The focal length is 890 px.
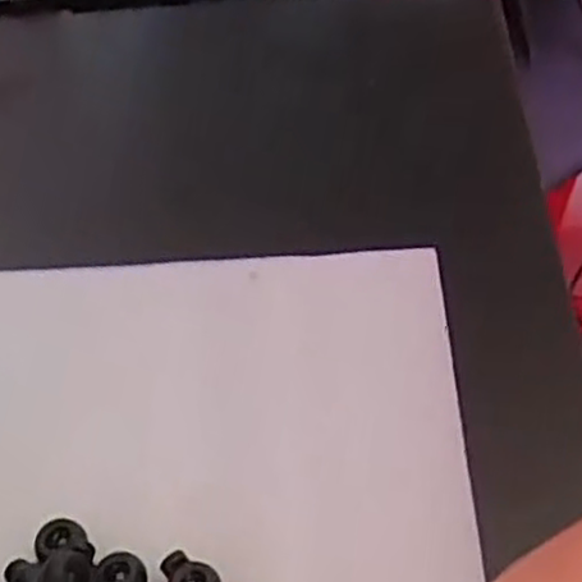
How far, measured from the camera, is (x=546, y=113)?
1.057 metres

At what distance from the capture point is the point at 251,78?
1.793 feet

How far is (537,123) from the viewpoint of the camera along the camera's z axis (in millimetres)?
1065

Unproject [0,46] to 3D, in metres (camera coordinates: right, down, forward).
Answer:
(-0.197, -0.164, 0.587)

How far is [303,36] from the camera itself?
22.33 inches

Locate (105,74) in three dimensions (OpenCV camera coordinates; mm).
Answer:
(-120, -138, 564)

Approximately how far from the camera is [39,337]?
409 mm

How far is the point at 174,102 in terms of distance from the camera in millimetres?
553

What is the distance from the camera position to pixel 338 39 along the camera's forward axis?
0.561m

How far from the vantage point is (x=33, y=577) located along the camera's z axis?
308mm

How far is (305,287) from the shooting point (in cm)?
42.1
